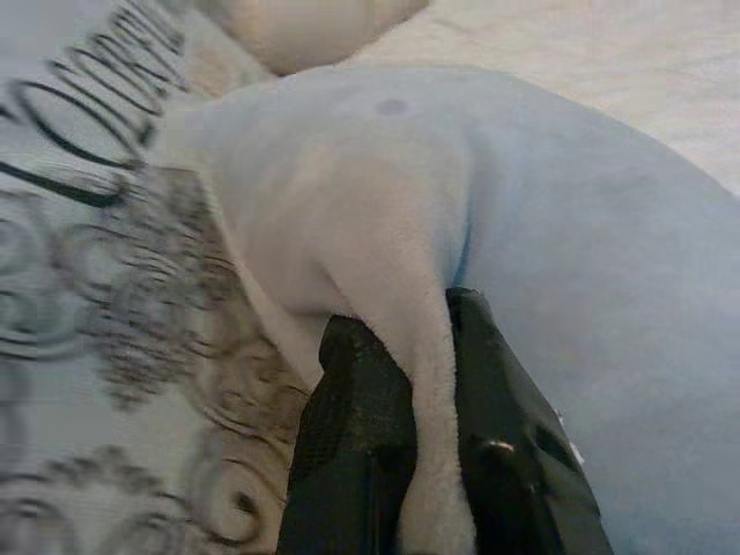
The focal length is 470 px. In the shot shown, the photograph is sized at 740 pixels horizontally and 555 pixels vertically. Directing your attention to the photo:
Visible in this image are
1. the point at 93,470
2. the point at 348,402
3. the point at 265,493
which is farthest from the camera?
the point at 265,493

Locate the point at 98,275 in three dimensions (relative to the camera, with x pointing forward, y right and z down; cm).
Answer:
(16.4, -9.3, -0.2)

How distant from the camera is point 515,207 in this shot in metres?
0.12

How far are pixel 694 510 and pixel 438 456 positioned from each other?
50mm

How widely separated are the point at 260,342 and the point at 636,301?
15.2 centimetres

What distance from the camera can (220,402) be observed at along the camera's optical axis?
16.6 centimetres

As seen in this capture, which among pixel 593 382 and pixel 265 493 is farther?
pixel 265 493

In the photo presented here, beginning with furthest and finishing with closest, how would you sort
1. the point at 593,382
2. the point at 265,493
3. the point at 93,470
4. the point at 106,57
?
the point at 106,57, the point at 265,493, the point at 93,470, the point at 593,382

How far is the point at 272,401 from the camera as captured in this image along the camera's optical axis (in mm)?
188

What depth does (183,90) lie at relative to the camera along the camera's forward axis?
1.224ft

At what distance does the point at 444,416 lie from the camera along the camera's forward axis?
0.06 metres

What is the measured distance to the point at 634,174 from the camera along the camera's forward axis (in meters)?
0.14

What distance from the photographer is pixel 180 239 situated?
8.60 inches

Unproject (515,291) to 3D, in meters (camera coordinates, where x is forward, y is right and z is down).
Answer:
(0.106, 0.032, 0.002)

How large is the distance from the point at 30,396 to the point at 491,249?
11.9 centimetres

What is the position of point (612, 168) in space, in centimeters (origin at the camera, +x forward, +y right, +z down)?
(14.0, 7.2, -3.4)

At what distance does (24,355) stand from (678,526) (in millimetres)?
150

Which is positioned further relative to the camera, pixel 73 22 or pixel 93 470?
pixel 73 22

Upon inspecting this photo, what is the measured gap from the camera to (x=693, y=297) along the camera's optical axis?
10.6 centimetres

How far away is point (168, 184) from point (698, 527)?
248 mm

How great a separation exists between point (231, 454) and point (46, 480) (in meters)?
0.05

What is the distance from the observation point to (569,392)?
90 mm

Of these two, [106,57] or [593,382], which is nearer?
[593,382]
